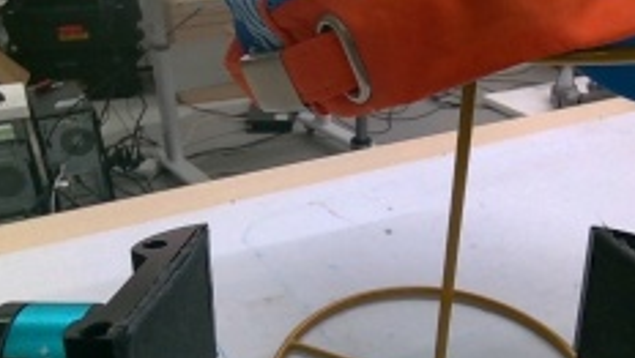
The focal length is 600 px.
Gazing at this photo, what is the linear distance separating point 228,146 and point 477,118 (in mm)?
1026

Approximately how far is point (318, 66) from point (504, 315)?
0.767 feet

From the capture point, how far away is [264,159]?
216.0 centimetres

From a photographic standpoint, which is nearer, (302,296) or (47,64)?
(302,296)

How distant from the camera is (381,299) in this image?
1.129 ft

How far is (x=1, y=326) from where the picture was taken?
79 mm

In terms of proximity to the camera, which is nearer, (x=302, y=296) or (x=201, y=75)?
(x=302, y=296)

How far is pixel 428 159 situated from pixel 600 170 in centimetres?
14.6

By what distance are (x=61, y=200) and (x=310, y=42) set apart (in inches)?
64.36

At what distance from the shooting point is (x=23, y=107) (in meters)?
1.524

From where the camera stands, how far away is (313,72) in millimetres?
147

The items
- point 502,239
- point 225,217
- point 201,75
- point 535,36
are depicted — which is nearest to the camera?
point 535,36

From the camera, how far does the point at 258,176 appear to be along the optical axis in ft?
1.678

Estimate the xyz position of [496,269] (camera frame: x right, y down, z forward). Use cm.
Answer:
(11.4, 5.7, 37.0)

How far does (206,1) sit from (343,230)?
1.113 meters

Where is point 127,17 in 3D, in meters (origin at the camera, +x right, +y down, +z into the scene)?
(-0.833, -0.703, 2.724)

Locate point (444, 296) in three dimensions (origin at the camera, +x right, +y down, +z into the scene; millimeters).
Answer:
(55, 51, 250)

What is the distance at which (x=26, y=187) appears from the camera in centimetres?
143.4

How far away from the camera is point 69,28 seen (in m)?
2.671

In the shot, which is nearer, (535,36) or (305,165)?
(535,36)

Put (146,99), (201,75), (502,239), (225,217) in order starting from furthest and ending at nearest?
1. (146,99)
2. (201,75)
3. (225,217)
4. (502,239)

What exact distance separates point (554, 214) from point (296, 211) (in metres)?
0.191

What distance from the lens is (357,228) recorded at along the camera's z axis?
421mm
